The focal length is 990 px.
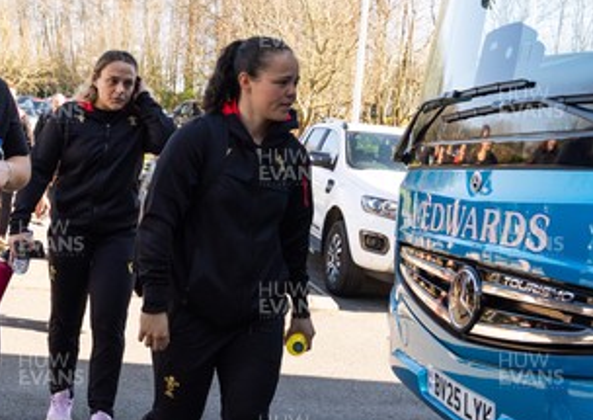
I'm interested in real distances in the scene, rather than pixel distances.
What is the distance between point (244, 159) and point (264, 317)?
1.70 feet

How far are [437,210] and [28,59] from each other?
53.1 metres

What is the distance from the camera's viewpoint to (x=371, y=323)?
29.2 ft

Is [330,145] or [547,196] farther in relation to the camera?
[330,145]

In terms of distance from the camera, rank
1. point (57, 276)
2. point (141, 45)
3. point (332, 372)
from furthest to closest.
point (141, 45), point (332, 372), point (57, 276)

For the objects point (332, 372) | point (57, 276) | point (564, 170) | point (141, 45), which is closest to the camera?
point (564, 170)

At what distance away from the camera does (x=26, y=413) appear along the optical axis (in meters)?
5.02

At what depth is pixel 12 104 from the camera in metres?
3.57

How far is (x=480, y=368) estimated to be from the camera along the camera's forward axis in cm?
340

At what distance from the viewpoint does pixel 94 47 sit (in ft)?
237

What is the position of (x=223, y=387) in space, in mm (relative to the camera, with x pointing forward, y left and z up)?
(3197, 238, -578)

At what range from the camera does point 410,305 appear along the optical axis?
4080 millimetres

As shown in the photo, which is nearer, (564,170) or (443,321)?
(564,170)

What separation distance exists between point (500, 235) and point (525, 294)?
0.25 metres

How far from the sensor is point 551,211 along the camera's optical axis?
3.04 meters

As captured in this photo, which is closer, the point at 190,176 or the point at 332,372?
the point at 190,176

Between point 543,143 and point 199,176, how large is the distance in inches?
43.5

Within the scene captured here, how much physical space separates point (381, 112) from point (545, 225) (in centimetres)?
2802

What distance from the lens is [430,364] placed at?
152 inches

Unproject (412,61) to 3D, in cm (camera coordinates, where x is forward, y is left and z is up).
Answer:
(2827, -328, 417)

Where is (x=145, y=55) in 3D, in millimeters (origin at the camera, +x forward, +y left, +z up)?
(55700, 8377, 8513)

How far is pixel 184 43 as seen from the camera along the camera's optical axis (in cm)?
4922

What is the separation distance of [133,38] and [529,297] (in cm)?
6496
